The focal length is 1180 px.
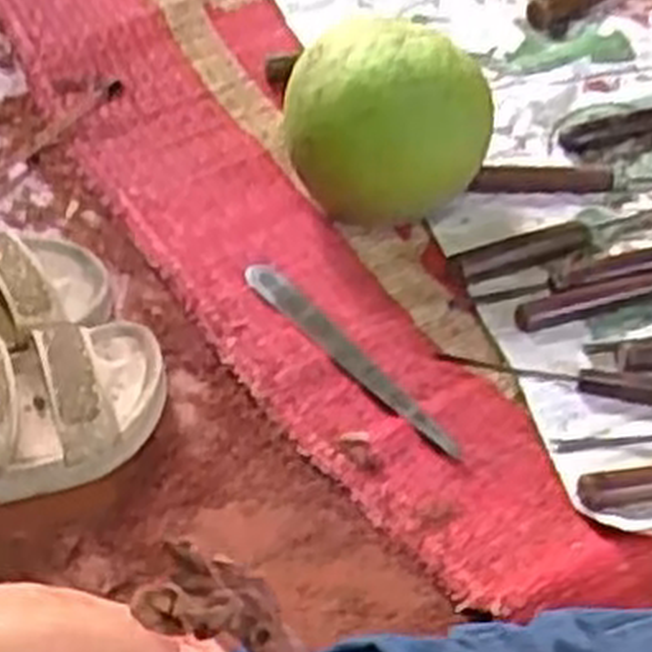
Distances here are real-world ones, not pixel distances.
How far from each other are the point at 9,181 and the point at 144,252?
0.411 feet

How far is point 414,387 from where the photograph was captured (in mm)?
744

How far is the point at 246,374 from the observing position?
739 mm

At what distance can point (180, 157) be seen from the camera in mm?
870

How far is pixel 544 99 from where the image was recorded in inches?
35.76

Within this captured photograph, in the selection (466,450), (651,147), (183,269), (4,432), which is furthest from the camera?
(651,147)

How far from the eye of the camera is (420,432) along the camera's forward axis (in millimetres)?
715

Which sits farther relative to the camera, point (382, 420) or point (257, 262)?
point (257, 262)

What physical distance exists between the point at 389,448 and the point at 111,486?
0.167 m

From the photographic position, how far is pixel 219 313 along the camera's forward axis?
0.779 meters

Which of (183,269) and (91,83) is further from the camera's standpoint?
(91,83)

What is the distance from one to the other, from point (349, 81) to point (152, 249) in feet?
0.561

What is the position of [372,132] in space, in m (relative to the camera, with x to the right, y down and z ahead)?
(0.028, -0.118, 0.744)

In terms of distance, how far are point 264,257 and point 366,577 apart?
25.3cm

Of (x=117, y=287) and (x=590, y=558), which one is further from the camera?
(x=117, y=287)

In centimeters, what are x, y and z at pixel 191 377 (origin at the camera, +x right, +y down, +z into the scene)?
(-8.5, 3.3, 74.4)

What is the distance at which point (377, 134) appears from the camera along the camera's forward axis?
743 millimetres

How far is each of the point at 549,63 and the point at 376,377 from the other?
0.338 meters

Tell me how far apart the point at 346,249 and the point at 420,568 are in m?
0.251

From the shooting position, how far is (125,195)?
832mm

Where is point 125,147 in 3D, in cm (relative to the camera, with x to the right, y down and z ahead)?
(-14.7, -13.0, 86.9)

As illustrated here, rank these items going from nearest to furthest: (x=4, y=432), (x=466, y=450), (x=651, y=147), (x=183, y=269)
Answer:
(x=4, y=432) < (x=466, y=450) < (x=183, y=269) < (x=651, y=147)

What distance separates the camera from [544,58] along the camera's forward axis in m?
0.950
